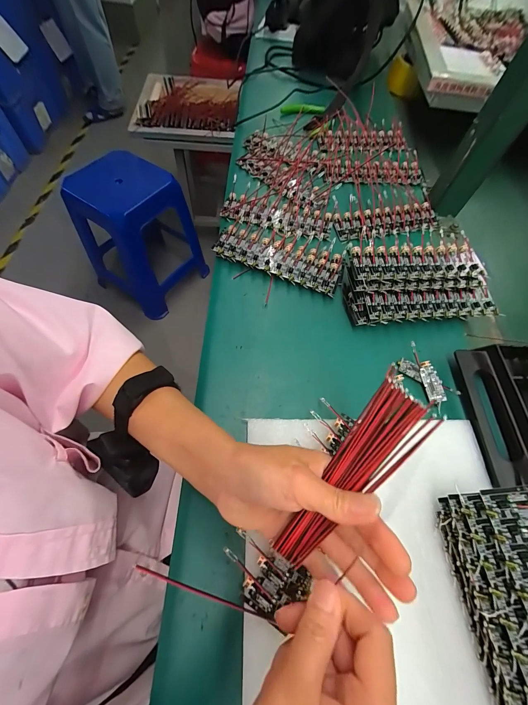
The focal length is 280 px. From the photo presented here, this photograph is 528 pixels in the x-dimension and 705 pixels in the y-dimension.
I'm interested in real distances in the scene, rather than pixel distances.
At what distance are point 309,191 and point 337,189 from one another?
43 mm

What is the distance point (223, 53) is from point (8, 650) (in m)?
1.904

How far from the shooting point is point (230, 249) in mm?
355

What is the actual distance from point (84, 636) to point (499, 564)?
357 millimetres

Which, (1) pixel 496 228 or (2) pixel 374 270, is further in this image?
(1) pixel 496 228

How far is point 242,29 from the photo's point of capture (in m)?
1.285

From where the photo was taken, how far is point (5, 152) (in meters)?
1.484

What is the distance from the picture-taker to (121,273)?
1.285 m

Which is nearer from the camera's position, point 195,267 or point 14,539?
point 14,539

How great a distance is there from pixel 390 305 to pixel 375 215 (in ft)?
0.565

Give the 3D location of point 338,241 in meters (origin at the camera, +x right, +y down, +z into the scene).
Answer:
(0.102, -0.152, 0.385)

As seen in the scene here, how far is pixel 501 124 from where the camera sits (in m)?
0.323

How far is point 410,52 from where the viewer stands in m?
0.600

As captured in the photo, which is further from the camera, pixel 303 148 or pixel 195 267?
pixel 195 267

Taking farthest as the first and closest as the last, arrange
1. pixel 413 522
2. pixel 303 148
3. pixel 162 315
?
pixel 162 315 → pixel 303 148 → pixel 413 522

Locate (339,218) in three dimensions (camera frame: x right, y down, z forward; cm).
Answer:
(10.8, -19.2, 40.3)

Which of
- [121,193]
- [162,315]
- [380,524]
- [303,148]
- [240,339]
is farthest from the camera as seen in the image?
[162,315]

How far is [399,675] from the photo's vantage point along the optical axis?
0.653 feet

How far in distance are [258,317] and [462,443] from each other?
242 mm

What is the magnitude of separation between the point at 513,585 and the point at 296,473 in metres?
0.174

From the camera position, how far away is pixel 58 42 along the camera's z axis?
5.663ft

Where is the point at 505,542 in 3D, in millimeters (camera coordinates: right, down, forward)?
(173, 135, 201)

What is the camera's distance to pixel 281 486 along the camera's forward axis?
0.552 feet
